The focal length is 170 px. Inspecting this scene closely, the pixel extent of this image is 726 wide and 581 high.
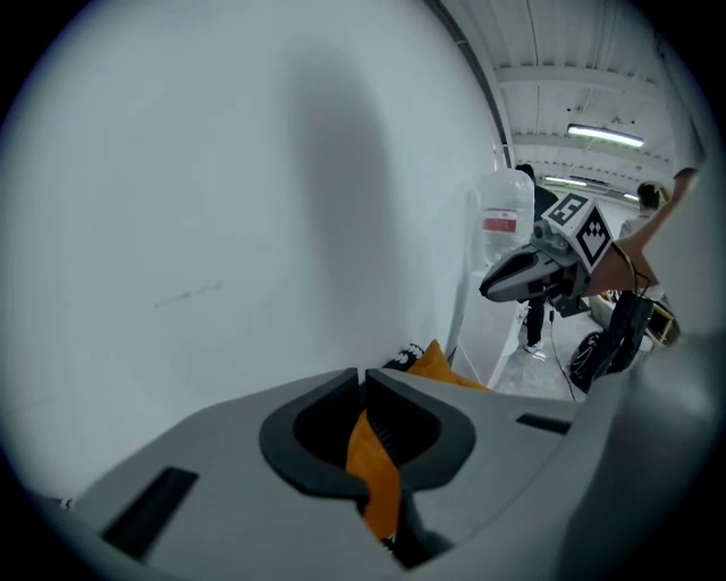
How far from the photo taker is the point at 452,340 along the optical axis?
1.027 metres

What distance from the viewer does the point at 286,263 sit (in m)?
0.274

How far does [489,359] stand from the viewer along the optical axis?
72.9cm

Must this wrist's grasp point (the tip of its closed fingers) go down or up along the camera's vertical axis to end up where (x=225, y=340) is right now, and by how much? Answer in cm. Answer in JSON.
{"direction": "down", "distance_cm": 2.9}

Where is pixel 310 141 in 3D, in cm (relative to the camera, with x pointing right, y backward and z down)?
(-9.0, -24.1, -26.3)

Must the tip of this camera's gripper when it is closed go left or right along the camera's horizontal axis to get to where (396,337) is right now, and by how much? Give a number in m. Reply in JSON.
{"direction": "right", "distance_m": 0.112}

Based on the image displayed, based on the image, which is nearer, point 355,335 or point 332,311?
point 332,311

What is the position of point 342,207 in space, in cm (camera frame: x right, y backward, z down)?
(-3.8, -32.1, -16.4)

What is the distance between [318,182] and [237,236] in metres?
0.168

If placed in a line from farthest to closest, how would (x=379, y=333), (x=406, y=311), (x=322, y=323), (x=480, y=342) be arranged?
(x=480, y=342)
(x=406, y=311)
(x=379, y=333)
(x=322, y=323)

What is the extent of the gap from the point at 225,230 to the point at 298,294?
16.0cm

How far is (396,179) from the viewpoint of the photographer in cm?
40.6

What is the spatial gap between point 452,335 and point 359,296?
893mm

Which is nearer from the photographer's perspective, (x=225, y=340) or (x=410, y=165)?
(x=225, y=340)

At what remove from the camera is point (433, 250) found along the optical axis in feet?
2.041

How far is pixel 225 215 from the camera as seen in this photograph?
0.192 meters

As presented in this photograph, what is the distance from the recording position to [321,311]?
34.3 centimetres

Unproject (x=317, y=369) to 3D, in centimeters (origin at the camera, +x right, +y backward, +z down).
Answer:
(-10.0, -36.0, 18.2)

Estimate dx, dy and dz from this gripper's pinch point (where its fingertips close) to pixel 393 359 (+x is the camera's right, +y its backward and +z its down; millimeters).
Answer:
(105, -464, 195)

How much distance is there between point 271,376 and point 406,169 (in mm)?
612

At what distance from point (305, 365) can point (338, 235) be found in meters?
0.282

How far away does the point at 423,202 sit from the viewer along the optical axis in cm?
51.2

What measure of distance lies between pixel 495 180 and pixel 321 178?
85.9 centimetres

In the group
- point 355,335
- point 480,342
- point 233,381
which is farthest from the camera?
point 480,342

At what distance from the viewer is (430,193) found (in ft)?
1.739

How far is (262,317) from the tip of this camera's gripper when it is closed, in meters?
0.232

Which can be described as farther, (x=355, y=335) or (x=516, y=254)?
(x=355, y=335)
